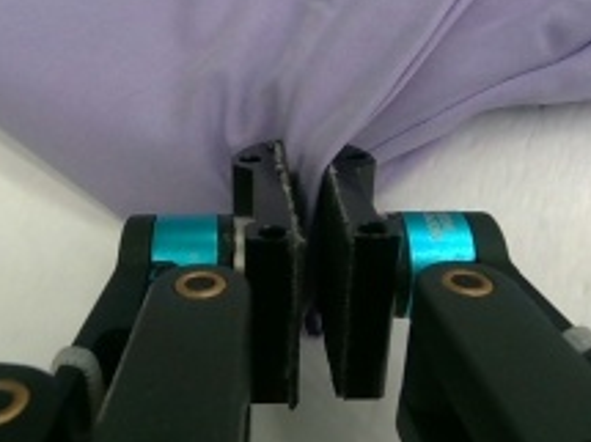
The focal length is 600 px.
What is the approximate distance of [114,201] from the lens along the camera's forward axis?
0.107 meters

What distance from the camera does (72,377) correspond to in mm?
58

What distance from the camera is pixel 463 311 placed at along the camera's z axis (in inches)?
2.66

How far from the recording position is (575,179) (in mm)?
118

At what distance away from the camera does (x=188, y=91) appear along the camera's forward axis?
11.0 centimetres

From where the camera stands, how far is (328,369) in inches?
3.81

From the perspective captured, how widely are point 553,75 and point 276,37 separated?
5.0cm

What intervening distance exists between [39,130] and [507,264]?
3.40 inches

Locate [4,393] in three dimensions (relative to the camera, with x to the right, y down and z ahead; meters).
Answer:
(-0.027, 0.016, 0.054)

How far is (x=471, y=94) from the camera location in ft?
0.355

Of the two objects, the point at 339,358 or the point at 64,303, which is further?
the point at 64,303

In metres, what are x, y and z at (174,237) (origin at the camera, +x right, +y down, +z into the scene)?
(-0.017, 0.002, 0.083)

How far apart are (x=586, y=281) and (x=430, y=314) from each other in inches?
2.11

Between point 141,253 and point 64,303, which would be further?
point 64,303

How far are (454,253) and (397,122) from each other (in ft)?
0.109

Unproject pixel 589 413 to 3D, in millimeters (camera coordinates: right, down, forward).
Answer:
(25, 17, 54)

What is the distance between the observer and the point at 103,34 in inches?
4.69

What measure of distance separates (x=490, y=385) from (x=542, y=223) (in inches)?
2.57

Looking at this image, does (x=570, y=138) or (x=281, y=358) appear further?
(x=570, y=138)

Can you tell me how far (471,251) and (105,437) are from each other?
0.053 m

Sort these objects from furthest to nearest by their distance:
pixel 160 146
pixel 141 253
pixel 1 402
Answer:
pixel 160 146 > pixel 141 253 > pixel 1 402

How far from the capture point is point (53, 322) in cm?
10.6

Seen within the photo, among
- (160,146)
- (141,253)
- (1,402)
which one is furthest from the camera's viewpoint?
(160,146)
